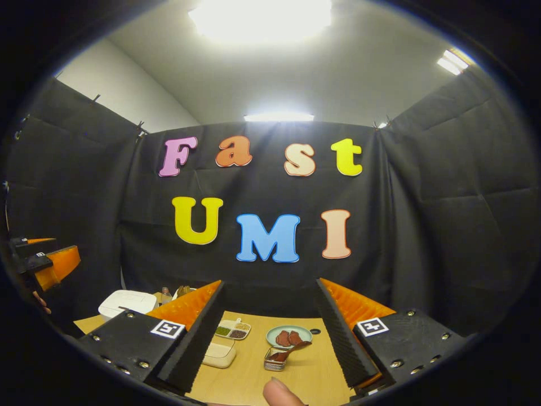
how far between the spot at (362, 84) and the spot at (298, 171)
Report lengths in cm. Tell me briefly.
Straight line: 197.8 cm.
the spot at (354, 177) further than 48 cm from cam
Return a boolean.
True
At what distance from the camera does the spot at (379, 197) appear in cm? Tell me briefly.
About 96.6 cm from the camera.
What distance separates the spot at (198, 193) from the camera in cm? Tell me briefly.
Roughly 102.0 cm.
Give me the depth of the spot at (298, 171). Report lengths in cm. Tell me briefly.
Roughly 104.9 cm from the viewpoint.
Estimate how far from the lens the spot at (181, 289) is. Report lengths in cm. Tell me briefly.
72.4 cm or so.
How far back from the lens is the spot at (307, 84) in cm? Tell me briefly.
191.6 cm.
depth from camera for the spot at (362, 84)
Report lengths in cm. Tell me briefly.
164.2 cm or so.
